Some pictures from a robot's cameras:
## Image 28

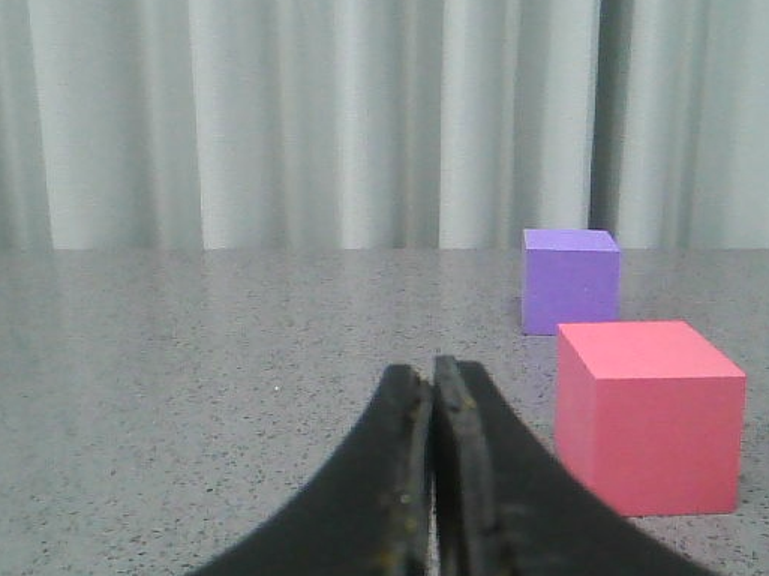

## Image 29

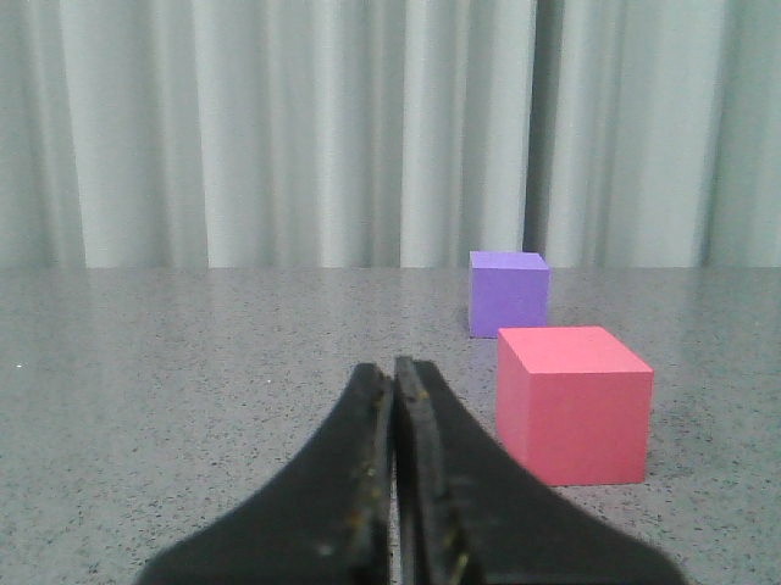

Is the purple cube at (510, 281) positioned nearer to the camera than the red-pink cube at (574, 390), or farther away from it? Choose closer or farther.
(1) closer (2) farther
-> (2) farther
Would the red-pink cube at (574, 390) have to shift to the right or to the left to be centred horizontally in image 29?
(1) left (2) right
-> (1) left
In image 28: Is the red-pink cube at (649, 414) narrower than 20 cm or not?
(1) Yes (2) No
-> (1) Yes
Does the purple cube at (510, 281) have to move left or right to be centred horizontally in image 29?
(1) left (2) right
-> (1) left
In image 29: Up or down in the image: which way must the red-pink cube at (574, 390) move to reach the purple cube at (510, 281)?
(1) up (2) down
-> (1) up
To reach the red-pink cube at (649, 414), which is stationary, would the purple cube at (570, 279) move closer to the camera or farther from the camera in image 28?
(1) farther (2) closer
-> (2) closer
